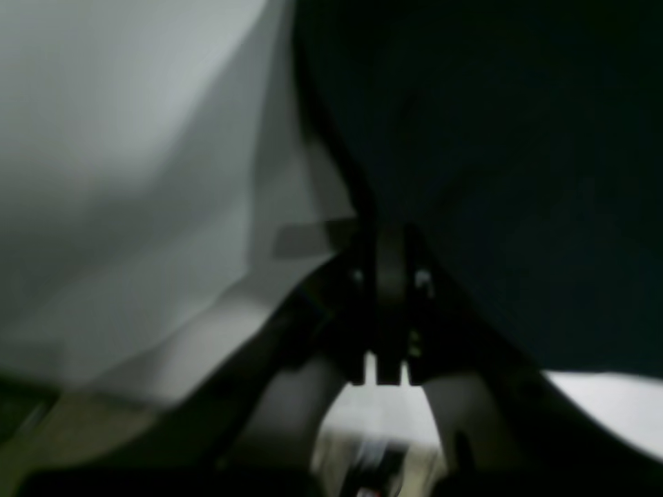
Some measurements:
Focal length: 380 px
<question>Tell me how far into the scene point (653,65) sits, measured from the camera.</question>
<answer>0.167 m</answer>
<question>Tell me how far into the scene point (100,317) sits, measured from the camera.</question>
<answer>0.137 m</answer>
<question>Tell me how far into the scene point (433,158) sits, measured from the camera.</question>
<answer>0.143 m</answer>
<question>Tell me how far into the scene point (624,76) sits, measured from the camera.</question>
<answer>0.165 m</answer>
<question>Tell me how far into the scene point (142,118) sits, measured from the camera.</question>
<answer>0.143 m</answer>
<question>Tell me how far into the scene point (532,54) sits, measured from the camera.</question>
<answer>0.159 m</answer>
